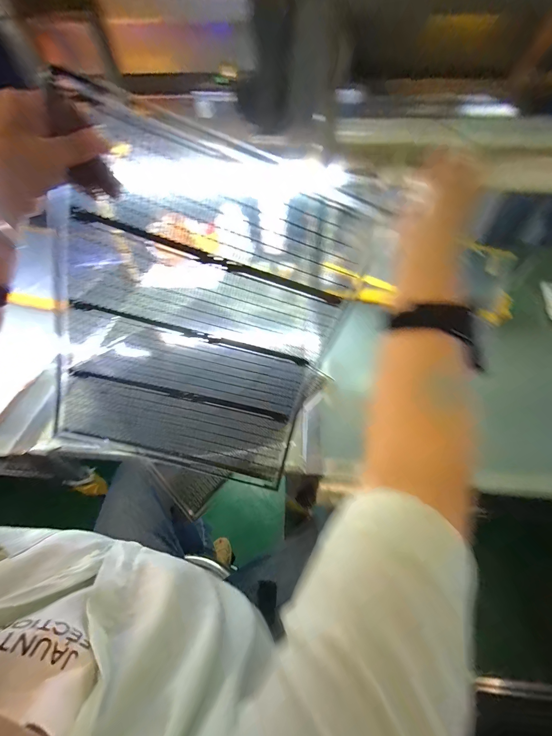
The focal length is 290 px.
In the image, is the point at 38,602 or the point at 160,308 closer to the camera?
the point at 38,602

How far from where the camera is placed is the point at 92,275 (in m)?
0.335

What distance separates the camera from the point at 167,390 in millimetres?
434

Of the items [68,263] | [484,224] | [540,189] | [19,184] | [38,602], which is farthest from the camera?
[484,224]

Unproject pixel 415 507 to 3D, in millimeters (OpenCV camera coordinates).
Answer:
(92, 92, 189)

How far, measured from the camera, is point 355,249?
35.5cm

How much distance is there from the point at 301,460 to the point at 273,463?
0.048 metres

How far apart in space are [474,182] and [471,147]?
0.255 ft

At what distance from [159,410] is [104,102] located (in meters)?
0.362

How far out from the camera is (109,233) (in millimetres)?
317

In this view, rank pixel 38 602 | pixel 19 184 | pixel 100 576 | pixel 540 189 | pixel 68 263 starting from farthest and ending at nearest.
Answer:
pixel 540 189
pixel 19 184
pixel 68 263
pixel 100 576
pixel 38 602

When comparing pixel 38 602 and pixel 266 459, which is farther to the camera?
pixel 266 459

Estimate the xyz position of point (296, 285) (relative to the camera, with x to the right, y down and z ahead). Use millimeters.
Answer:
(27, -105, 367)

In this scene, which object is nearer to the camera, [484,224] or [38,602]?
[38,602]

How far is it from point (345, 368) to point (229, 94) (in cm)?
174.0

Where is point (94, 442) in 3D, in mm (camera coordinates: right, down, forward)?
(-285, 116, 449)

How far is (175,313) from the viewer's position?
14.62 inches

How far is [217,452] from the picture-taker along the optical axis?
47.0 cm

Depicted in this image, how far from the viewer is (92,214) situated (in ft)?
1.026

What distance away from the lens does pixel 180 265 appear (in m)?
0.342

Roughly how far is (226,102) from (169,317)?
1817 millimetres

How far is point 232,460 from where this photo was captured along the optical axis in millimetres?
473

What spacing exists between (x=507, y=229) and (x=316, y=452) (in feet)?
6.859
